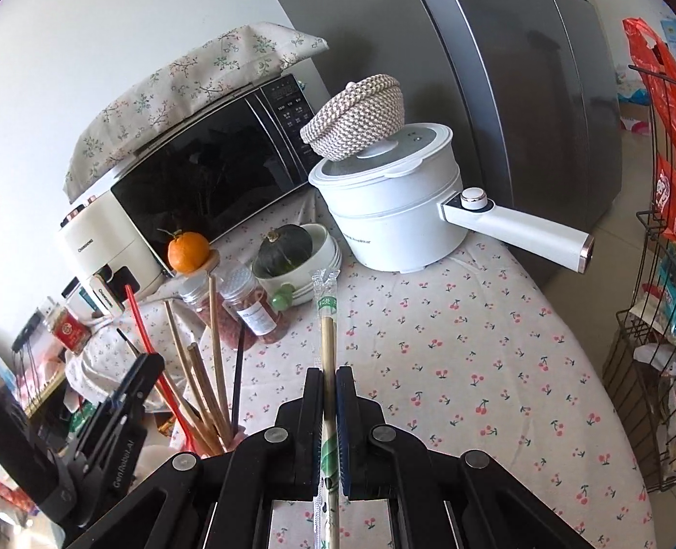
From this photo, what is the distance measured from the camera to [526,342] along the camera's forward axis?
0.954 ft

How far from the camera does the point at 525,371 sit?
26.5 centimetres

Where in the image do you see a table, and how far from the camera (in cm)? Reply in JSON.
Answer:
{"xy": [474, 347], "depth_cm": 31.9}

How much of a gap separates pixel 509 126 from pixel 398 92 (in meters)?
0.195

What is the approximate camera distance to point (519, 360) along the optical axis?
277 mm

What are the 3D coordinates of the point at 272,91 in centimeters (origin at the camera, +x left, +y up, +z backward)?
(12.9, 37.8, -51.8)

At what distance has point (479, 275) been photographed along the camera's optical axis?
0.399 metres

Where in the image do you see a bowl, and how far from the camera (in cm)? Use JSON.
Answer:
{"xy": [324, 255], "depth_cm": 48.1}

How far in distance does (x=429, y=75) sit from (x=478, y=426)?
0.562m

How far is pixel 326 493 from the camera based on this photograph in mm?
93

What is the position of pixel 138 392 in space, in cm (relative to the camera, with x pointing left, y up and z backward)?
(14.2, -8.1, -16.5)

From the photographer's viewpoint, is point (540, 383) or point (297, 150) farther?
point (297, 150)

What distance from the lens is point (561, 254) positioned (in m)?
0.248

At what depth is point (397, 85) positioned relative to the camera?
37.9 centimetres

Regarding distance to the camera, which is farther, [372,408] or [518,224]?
[518,224]

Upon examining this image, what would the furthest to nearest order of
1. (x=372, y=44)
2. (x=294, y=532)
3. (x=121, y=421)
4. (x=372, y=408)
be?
(x=372, y=44) > (x=294, y=532) > (x=121, y=421) > (x=372, y=408)

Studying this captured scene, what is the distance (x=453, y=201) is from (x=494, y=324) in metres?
0.168

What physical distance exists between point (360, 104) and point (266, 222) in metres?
0.390

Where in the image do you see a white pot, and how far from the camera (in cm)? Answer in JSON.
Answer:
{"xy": [392, 212], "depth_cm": 38.8}

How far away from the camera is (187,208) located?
554mm
